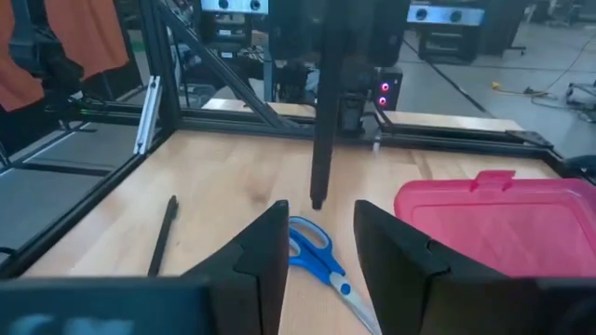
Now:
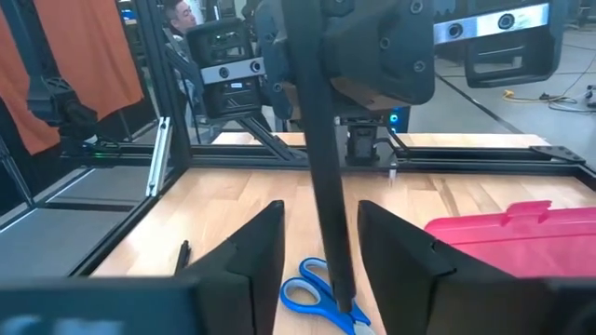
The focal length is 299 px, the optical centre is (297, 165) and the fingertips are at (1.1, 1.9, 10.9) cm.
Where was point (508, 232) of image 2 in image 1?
[476, 197]
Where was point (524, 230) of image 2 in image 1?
[490, 196]
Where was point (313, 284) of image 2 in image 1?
[294, 238]
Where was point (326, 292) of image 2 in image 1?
[306, 246]
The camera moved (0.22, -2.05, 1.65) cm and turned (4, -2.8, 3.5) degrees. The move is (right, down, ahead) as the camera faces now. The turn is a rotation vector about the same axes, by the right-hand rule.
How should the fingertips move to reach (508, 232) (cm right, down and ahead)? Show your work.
Same point in image 1: (476, 197)
Lens distortion: small
Corrected for the turn = (476, 197) rotated by (-4, 2.8, -3.5) degrees = (501, 208)
Shift in y = 208 - 232 = -24 px
Pixels from centre = 208 - 165 = 43 px
Depth = (focal length · move down - pixels from centre · move ahead) / shift = (299 · (-2.05) - 43 · 1.65) / (-24) = (-612.95 - 70.95) / (-24) = -683.9 / (-24) = 28.5 cm
Right of the camera ≈ 20.4 cm
Down from the camera ≈ 6.4 cm
From the fingertips = (right, down, depth) - fingertips = (20.4, 6.4, 28.5) - (1.1, 1.9, 10.9) = (19.3, 4.5, 17.6) cm
Would the fingertips close on that exact spot? no
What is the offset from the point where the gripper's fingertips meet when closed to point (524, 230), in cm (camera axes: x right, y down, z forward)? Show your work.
Same point in image 1: (490, 196)
Lens distortion: small
Corrected for the turn = (490, 196) rotated by (-4, 2.8, -3.5) degrees = (515, 206)
Shift in y = 206 - 230 = -24 px
Pixels from centre = 206 - 165 = 41 px
Depth = (focal length · move down - pixels from centre · move ahead) / shift = (299 · (-2.05) - 41 · 1.65) / (-24) = (-612.95 - 67.65) / (-24) = -680.6 / (-24) = 28.4 cm
Right of the camera ≈ 21.9 cm
Down from the camera ≈ 6.2 cm
From the fingertips = (right, down, depth) - fingertips = (21.9, 6.2, 28.4) - (1.1, 1.9, 10.9) = (20.8, 4.3, 17.5) cm
Would the fingertips close on that exact spot? no
